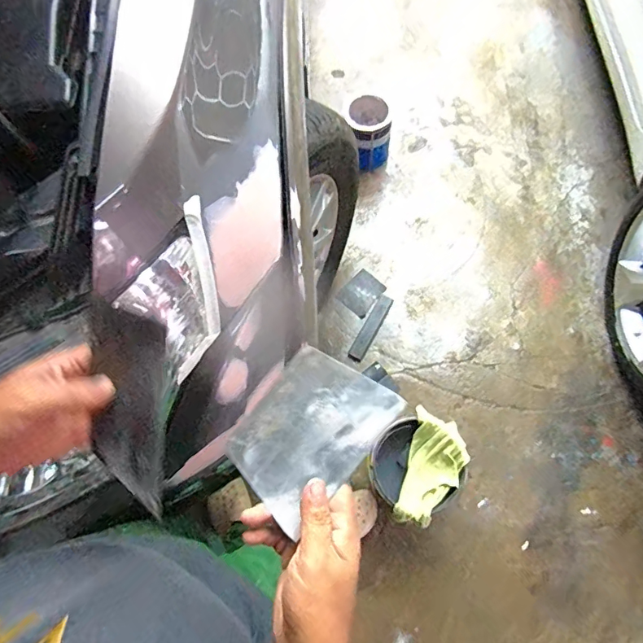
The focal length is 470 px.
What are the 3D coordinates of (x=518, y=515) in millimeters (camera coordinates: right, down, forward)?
(557, 548, 1321)

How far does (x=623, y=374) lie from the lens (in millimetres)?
1495

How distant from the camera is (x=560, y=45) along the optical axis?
76.57 inches

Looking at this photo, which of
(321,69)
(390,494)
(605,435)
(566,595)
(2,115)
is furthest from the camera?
(321,69)

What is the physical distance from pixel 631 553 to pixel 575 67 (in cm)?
180.8

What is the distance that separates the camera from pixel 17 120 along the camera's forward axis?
20.65 inches

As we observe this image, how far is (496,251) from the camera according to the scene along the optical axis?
1618 mm

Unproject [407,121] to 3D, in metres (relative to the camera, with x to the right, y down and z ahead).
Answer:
(0.332, -0.772, 1.808)

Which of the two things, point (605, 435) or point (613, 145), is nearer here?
point (605, 435)

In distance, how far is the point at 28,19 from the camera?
0.536m

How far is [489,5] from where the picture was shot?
200.4 cm

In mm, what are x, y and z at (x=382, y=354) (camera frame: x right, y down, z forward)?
(195, 105, 1487)

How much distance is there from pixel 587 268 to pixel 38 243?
1.609 meters

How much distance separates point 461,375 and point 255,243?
1.038 metres

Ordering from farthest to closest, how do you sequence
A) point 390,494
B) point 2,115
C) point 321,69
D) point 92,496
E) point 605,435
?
point 321,69
point 605,435
point 390,494
point 92,496
point 2,115

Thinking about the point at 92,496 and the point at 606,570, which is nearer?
the point at 92,496

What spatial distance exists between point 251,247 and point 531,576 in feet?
4.078

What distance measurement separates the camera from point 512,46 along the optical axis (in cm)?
193.5

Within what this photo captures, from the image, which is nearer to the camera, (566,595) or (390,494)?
(390,494)

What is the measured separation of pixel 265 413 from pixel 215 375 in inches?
9.36

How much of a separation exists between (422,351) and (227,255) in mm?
1029

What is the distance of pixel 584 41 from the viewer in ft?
6.391

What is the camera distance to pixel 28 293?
49.9 centimetres
